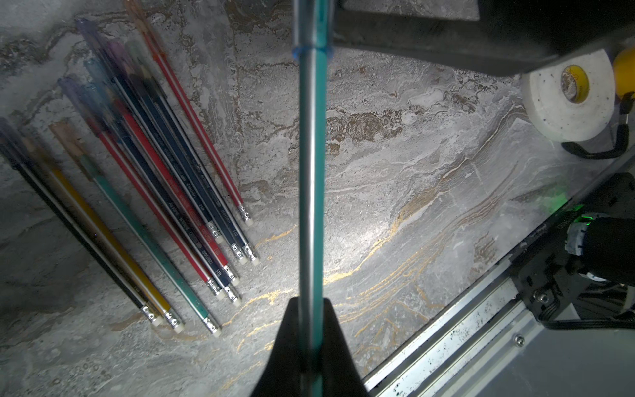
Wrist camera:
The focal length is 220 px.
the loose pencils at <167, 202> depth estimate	18.3 centimetres
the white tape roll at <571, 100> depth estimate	25.4 centimetres
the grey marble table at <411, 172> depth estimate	22.5 centimetres
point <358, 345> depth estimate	21.3 centimetres
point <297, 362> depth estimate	6.5 centimetres
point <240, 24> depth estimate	19.8 centimetres
